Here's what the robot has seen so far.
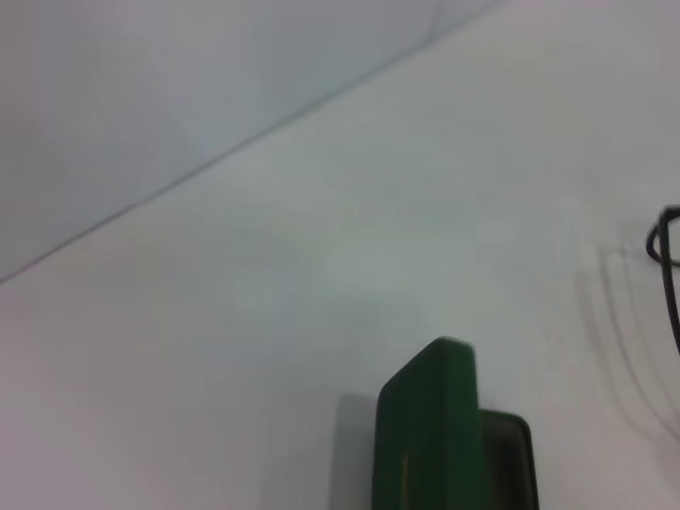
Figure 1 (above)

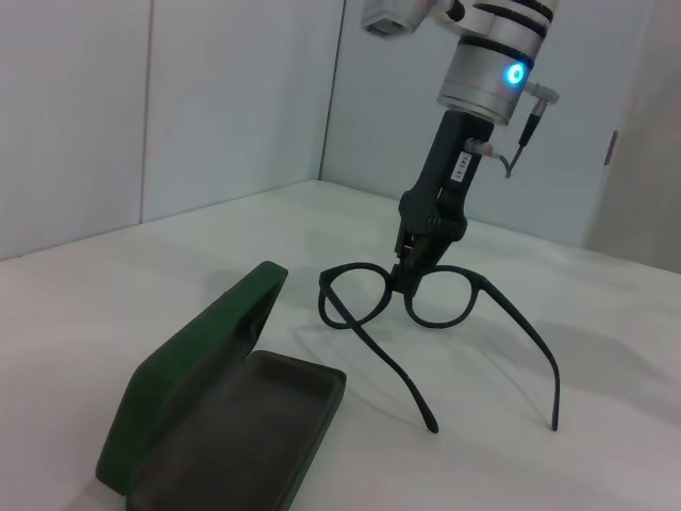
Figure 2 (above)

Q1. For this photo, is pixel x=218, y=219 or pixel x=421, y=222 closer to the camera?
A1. Pretty sure it's pixel x=421, y=222.

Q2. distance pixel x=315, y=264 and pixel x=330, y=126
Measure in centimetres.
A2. About 41 cm apart.

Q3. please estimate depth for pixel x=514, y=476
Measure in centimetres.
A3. 37 cm, roughly.

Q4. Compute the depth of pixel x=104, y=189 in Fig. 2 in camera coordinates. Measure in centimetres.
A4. Approximately 60 cm.

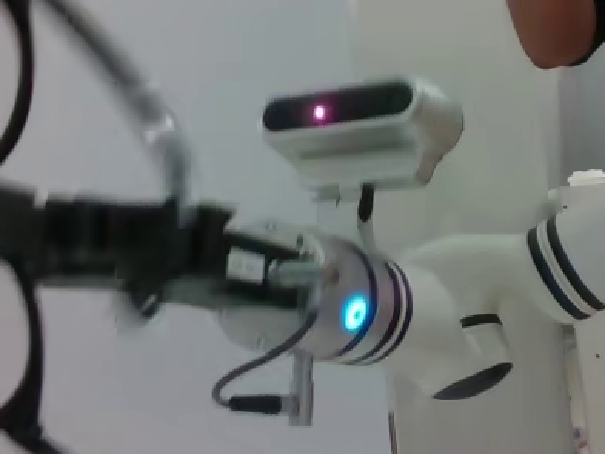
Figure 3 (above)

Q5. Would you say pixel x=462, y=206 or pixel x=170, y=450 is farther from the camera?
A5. Pixel x=462, y=206 lies farther out.

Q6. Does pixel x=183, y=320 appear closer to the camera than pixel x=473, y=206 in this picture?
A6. Yes

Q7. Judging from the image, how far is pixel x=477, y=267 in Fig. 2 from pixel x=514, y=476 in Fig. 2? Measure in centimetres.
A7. About 37 cm.

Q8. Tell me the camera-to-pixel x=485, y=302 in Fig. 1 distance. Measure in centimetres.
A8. 39 cm or so.

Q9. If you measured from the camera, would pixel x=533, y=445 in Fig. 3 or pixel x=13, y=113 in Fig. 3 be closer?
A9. Should be pixel x=13, y=113 in Fig. 3.

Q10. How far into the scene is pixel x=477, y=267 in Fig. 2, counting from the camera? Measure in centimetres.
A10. About 71 cm from the camera.

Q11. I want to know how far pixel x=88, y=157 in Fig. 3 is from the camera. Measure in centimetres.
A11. About 80 cm from the camera.

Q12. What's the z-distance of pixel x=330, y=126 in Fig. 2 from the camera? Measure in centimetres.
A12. The depth is 99 cm.

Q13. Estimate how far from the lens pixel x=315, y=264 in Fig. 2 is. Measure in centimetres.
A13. Maybe 64 cm.

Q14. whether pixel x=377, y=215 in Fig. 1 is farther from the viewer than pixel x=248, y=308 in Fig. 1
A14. Yes

